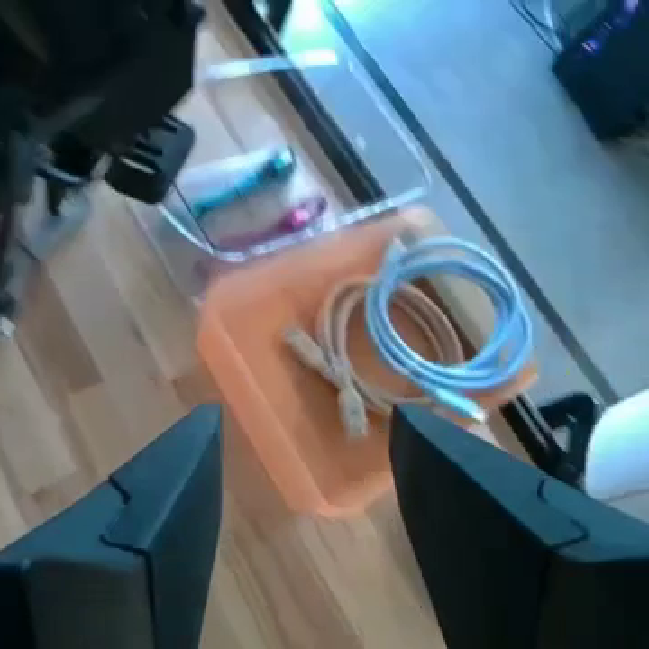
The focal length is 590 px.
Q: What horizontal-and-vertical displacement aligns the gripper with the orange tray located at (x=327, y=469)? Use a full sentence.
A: In the plane at right angles to the fingers, the tool must move to align with the orange tray located at (x=327, y=469) by 0.042 m right and 0.219 m down.
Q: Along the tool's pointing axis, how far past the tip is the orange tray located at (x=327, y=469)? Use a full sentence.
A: The gripper's remaining advance to be level with the orange tray located at (x=327, y=469) is 0.304 m.
